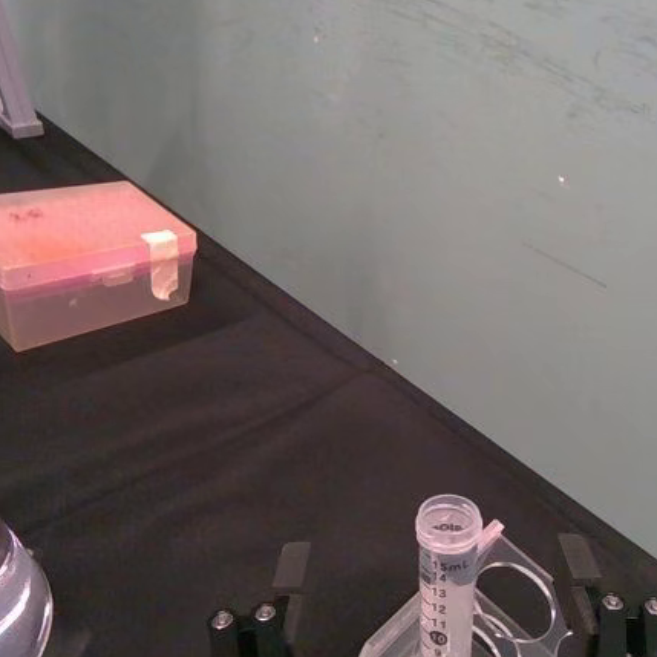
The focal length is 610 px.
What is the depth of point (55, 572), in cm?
26.3
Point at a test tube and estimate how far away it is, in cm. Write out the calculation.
Pixel: (449, 521)
Edges: (420, 587), (473, 587)
Span in the image = 473 - 420 = 53 px
True span: about 1.5 cm
Depth = focal length * true span / span in the image = 610 * 1.5 / 53 = 17.3 cm
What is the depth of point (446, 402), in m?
0.884
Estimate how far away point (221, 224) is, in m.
1.057
